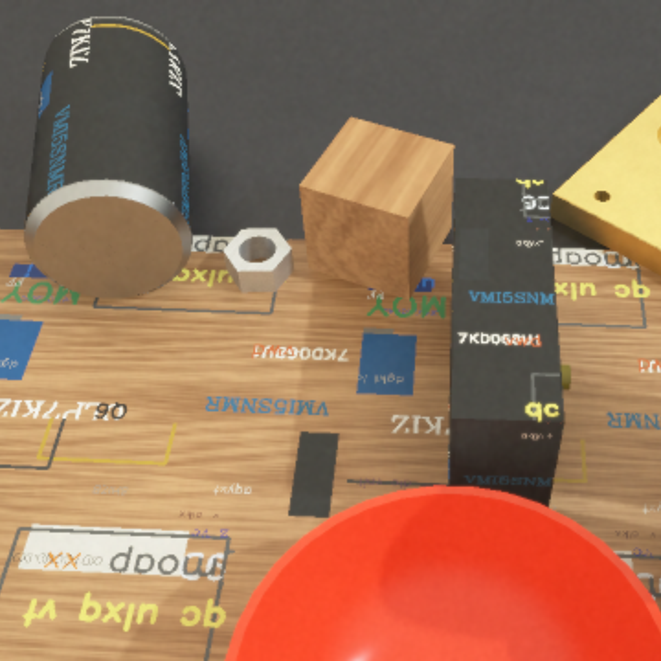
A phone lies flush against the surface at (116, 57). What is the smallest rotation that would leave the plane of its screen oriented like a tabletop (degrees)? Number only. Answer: 13
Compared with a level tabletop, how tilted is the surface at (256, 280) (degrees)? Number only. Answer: 88
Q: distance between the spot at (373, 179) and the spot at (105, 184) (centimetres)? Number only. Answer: 10.6
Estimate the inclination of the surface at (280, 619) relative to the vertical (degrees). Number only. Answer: 22
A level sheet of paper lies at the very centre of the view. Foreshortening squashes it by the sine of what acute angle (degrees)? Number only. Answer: 49
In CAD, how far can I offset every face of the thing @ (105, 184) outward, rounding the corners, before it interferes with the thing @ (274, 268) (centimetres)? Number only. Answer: 1.5
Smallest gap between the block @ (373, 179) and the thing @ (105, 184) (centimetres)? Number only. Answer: 4.6
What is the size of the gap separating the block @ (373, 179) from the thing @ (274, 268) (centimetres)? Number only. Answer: 0.6
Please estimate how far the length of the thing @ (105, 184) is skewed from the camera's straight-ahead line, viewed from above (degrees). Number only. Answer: 2
